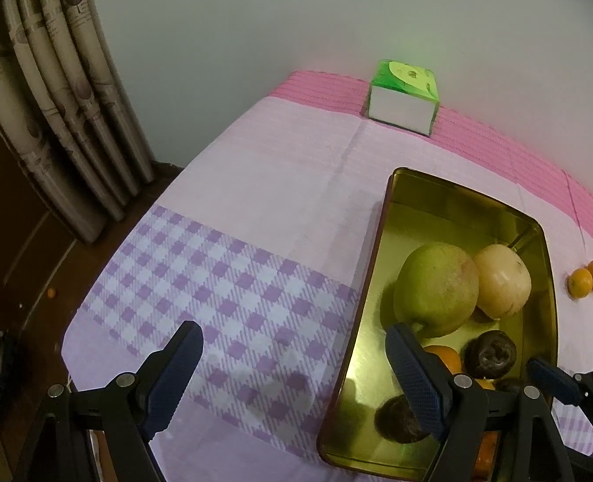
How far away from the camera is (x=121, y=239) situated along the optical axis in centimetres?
87.6

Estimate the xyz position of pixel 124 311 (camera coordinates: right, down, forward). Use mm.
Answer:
(-152, 61, 198)

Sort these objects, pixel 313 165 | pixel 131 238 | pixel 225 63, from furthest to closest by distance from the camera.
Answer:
pixel 225 63 > pixel 313 165 > pixel 131 238

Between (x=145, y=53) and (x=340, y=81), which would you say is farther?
(x=145, y=53)

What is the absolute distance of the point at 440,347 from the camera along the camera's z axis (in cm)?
15.5

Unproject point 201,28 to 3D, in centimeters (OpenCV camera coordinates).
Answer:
(-20.6, -47.0, 42.7)

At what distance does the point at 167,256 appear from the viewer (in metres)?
0.23

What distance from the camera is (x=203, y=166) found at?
0.29m

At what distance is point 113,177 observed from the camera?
2.644 ft

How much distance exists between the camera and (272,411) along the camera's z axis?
159 millimetres

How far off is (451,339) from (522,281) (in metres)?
0.08

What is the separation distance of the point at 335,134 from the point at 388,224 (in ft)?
0.48

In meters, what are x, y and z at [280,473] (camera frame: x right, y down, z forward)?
(-0.010, 0.159, 0.133)

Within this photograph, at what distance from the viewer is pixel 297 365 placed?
17.8 cm

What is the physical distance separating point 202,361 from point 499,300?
0.767 ft

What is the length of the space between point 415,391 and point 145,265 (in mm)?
236

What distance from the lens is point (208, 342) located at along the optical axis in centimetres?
18.7

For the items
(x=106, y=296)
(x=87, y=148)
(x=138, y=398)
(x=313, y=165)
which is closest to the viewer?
(x=138, y=398)

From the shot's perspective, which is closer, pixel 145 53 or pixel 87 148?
pixel 145 53

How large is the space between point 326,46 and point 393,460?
56.6 cm

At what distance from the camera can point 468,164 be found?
0.30m

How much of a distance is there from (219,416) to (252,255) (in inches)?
5.25

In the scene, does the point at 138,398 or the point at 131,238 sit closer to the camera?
the point at 138,398
